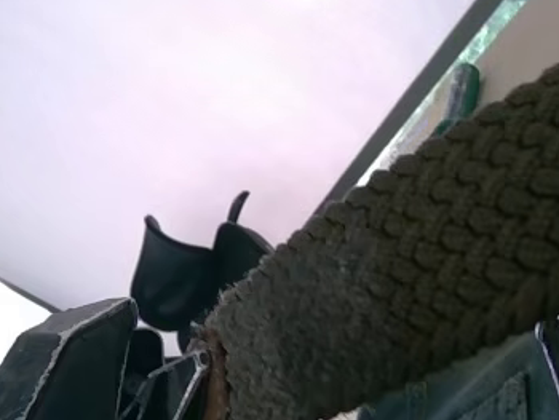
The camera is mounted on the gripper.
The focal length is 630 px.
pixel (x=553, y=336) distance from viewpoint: 4in
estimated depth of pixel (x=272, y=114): 42in
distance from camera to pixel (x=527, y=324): 3in
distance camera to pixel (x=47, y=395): 3in
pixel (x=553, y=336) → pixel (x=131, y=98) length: 43in
